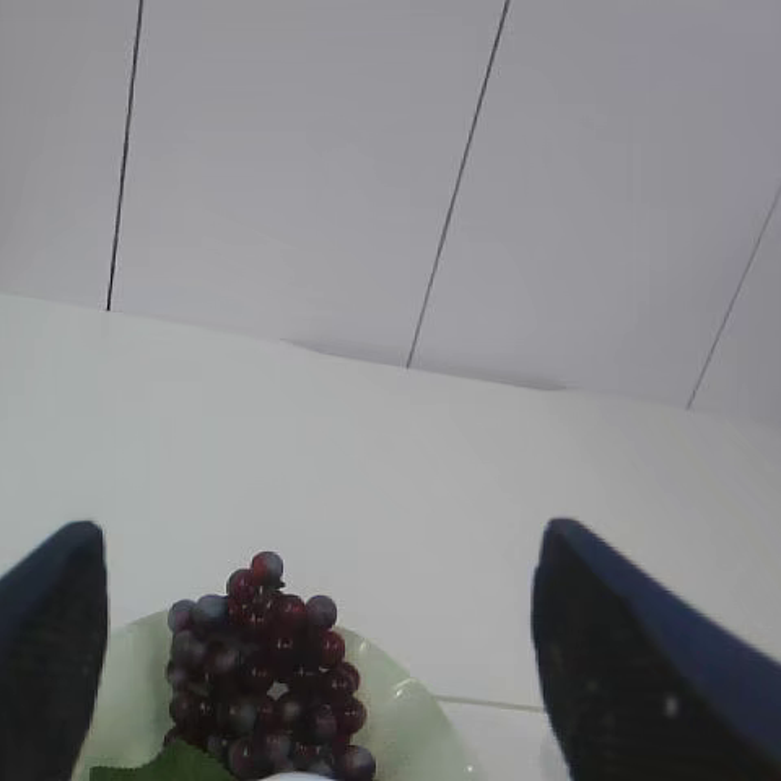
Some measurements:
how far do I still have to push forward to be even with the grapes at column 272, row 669 0.207 m forward.
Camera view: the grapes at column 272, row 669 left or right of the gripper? Left, no doubt.
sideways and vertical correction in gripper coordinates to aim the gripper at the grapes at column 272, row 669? It's 0.020 m left and 0.204 m down.
